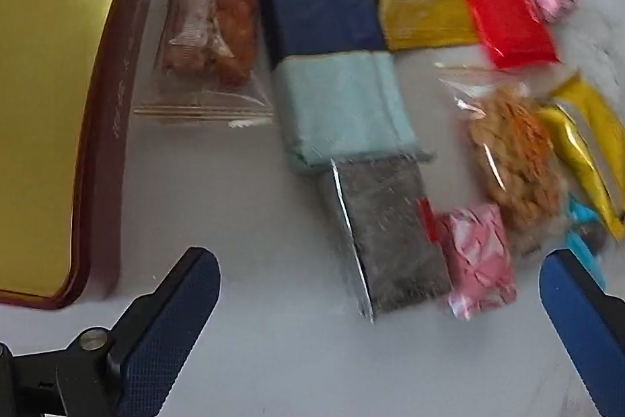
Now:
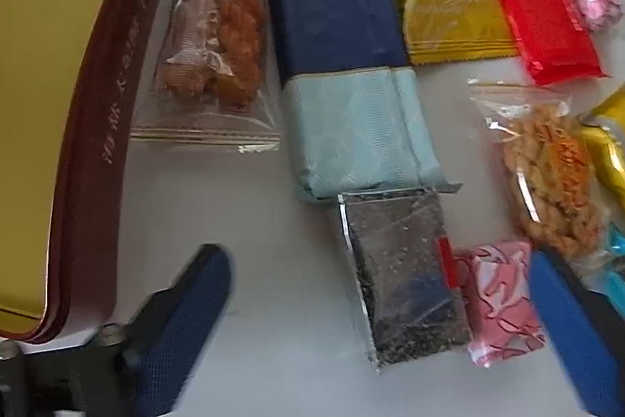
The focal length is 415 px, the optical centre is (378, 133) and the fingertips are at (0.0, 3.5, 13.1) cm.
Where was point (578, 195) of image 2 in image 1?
[538, 165]
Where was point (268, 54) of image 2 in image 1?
[259, 38]
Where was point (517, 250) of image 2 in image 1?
[487, 212]
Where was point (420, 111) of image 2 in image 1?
[398, 90]
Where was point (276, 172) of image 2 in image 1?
[269, 144]
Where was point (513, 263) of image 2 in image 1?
[485, 223]
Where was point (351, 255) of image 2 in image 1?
[343, 214]
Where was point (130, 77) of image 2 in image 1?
[132, 57]
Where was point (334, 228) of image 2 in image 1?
[325, 194]
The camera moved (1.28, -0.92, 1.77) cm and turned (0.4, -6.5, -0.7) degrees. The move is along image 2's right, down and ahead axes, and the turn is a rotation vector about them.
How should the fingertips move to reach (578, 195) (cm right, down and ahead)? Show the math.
In image 1: (538, 165)
Lens distortion: too large to triangulate
Depth by eye ≈ 16.6 cm
Right of the camera ≈ 8.8 cm
Down from the camera ≈ 2.7 cm
From the fingertips = (right, down, depth) - fingertips = (8.8, 2.7, 16.6) - (0.0, 3.5, 13.1) = (8.8, -0.8, 3.5) cm
Between the fingers? no
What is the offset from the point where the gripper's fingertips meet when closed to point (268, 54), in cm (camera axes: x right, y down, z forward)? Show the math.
In image 1: (259, 38)
Lens distortion: small
With the camera's turn undone = (259, 38) rotated by (-0.4, 6.5, 0.7) degrees = (310, 42)
Shift in x = 310 - 268 = 42 px
Pixels from centre = 310 - 378 = -68 px
Depth = (focal length × move right - pixels from centre × move ahead) / shift = (415 × 1.28 - (-68) × 1.77) / 42 = (531.2 - (-120.36)) / 42 = 651.56 / 42 = 15.5 cm
Right of the camera ≈ -4.3 cm
Down from the camera ≈ -3.1 cm
From the fingertips = (right, down, depth) - fingertips = (-4.3, -3.1, 15.5) - (0.0, 3.5, 13.1) = (-4.3, -6.6, 2.4) cm
Between the fingers? no
